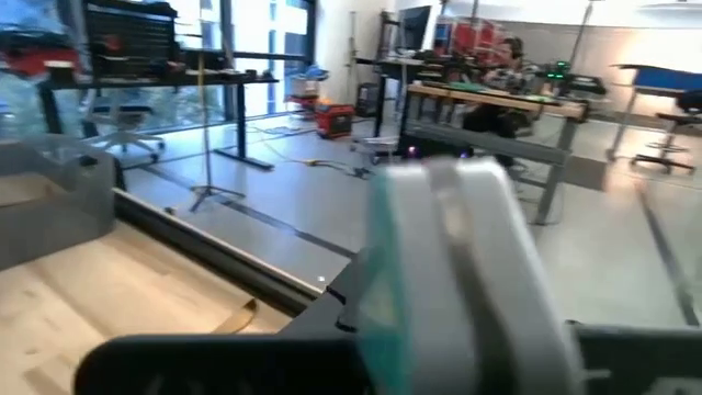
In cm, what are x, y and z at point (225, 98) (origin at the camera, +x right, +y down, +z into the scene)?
(-142.4, -107.2, 380.8)

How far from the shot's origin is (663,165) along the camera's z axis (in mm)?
4586

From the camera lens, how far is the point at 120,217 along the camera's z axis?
40.2 centimetres

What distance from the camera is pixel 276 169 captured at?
323.4cm

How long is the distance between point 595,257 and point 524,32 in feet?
10.86

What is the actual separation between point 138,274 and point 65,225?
0.09 metres

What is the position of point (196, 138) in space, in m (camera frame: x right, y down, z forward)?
(-1.600, -0.588, 3.520)

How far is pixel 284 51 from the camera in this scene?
494.3 centimetres

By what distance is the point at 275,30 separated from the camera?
4740 mm

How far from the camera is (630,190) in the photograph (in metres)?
3.74

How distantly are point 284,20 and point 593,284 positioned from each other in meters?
4.67

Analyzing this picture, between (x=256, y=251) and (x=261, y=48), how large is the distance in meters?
3.56

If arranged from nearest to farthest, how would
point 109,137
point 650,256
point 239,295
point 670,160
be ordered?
1. point 239,295
2. point 650,256
3. point 109,137
4. point 670,160

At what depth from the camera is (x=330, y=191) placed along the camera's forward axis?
9.499ft

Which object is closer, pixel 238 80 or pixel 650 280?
pixel 650 280

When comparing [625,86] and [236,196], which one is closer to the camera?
[236,196]

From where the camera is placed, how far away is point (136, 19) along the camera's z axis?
1.89 m
